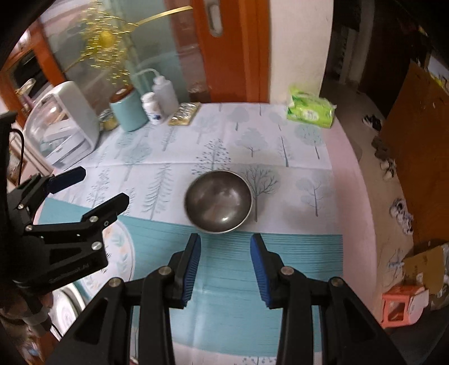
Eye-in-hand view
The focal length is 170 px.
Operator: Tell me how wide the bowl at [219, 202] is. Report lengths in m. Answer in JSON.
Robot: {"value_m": 0.109}
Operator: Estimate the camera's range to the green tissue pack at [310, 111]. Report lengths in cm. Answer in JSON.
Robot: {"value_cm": 37.8}
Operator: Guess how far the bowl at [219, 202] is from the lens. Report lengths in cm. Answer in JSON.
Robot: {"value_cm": 29.0}
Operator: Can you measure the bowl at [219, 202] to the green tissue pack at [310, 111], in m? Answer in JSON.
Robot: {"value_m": 0.344}
